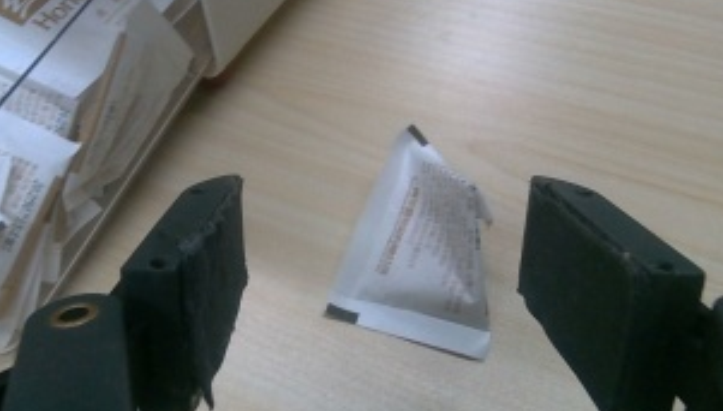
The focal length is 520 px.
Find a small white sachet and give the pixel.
[421, 241]
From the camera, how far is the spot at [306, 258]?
6.8 inches.
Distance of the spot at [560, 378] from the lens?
6.0 inches.
